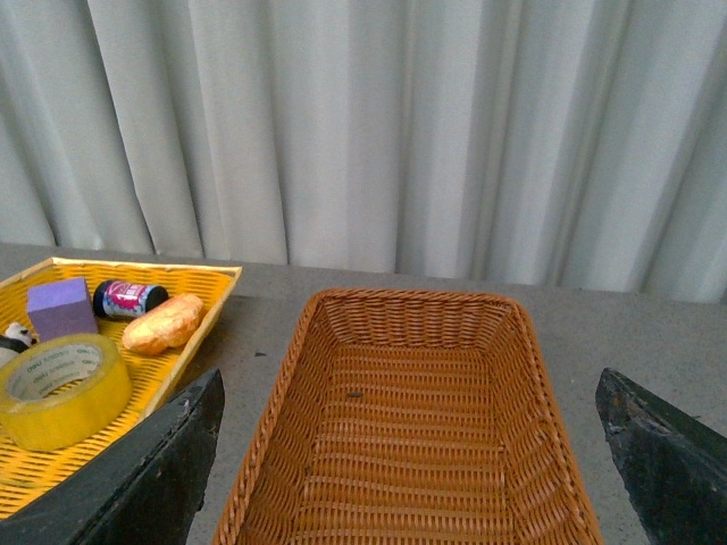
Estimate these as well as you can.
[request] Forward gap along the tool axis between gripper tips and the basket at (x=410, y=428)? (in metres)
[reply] 0.217 metres
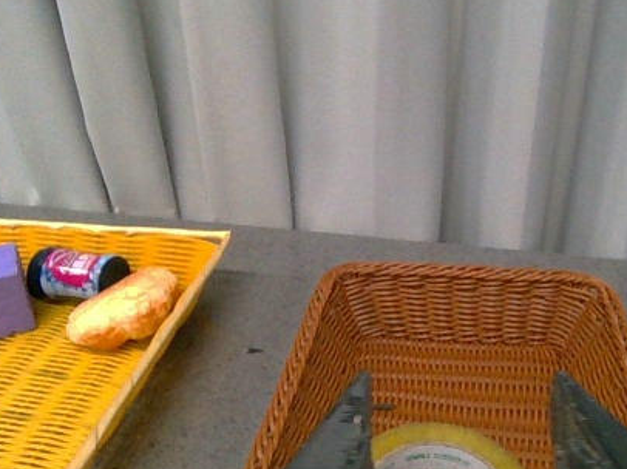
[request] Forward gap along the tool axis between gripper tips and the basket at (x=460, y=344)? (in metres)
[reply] 0.333 metres
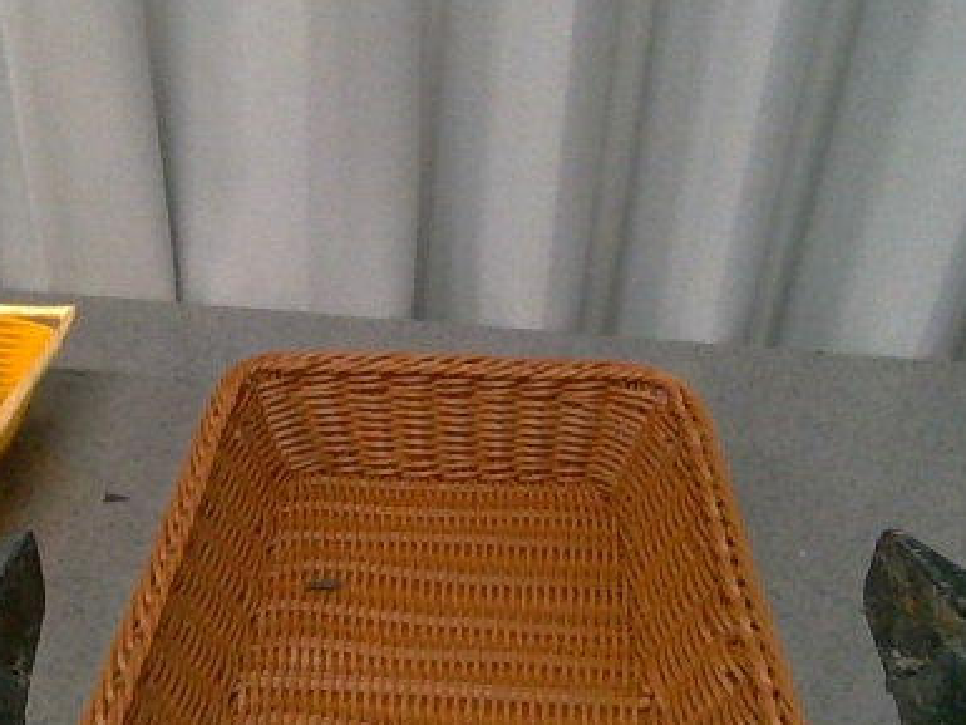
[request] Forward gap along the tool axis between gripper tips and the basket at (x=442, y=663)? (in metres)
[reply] 0.219 metres
